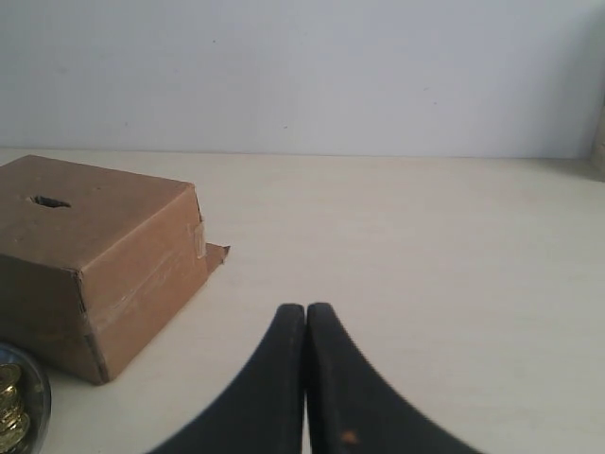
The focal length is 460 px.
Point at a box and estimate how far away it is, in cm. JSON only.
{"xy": [105, 266], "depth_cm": 31.2}
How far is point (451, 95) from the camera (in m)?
0.636
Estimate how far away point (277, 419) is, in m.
0.067
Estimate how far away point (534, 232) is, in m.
0.511
